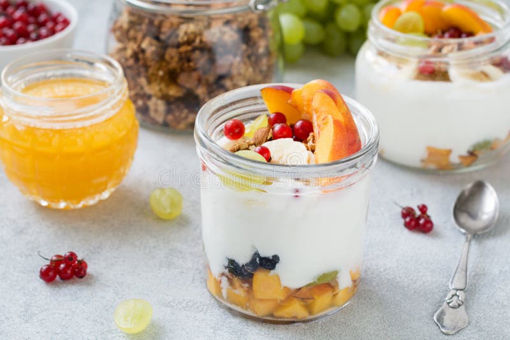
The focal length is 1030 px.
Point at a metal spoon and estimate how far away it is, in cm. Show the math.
Location: (471, 224)
Endpoints: (447, 333), (482, 181)
Span in pixels = sqrt((482 - 447)^2 + (333 - 181)^2) = 156 px
Real span: about 8.3 cm
Distance from the camera = focal length * real span / span in pixels = 1030 * 8.3 / 156 = 54.8 cm
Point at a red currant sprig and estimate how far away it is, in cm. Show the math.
Location: (63, 267)
Endpoints: (39, 270), (87, 265)
Span in pixels = sqrt((87 - 39)^2 + (270 - 265)^2) = 48 px
Real span: about 2.4 cm
Distance from the camera = focal length * real span / span in pixels = 1030 * 2.4 / 48 = 51.5 cm
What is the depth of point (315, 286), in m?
0.464
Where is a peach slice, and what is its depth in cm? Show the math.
Location: (333, 128)
Endpoints: (326, 90), (339, 158)
Span in pixels = sqrt((339 - 326)^2 + (158 - 90)^2) = 69 px
Real span: about 3.1 cm
Distance from the camera = focal length * real span / span in pixels = 1030 * 3.1 / 69 = 46.3 cm
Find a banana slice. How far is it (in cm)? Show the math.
Location: (475, 74)
Endpoints: (449, 74), (503, 73)
Span in pixels = sqrt((503 - 449)^2 + (74 - 73)^2) = 54 px
Real span: about 3.0 cm
Distance from the camera = focal length * real span / span in pixels = 1030 * 3.0 / 54 = 57.2 cm
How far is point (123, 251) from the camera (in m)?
0.526
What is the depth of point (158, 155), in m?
0.612
